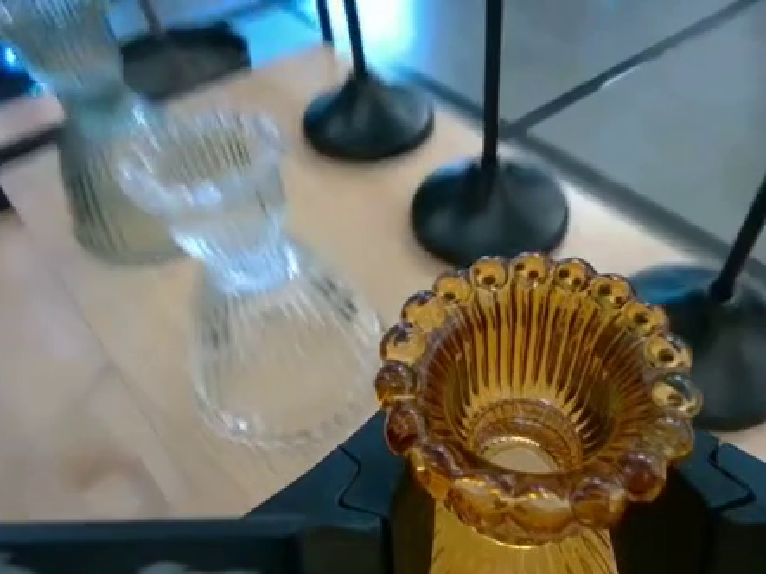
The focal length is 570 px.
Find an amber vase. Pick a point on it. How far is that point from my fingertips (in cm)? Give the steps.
Where the fingertips would meet: pixel (523, 408), depth ≈ 10.9 cm
Amber vase: pixel (538, 395), depth ≈ 9.7 cm
Ahead = object depth − fingertip depth = 9.7 − 10.9 = -1.2 cm
Right of the fingertips ≈ 0.1 cm
Down from the fingertips ≈ -0.4 cm
Total distance = √(ahead² + right² + down²) = √((-1.2)² + 0.1² + (-0.4)²) = 1.3 cm
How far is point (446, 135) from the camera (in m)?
0.289
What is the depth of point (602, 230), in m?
0.242
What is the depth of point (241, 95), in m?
0.317
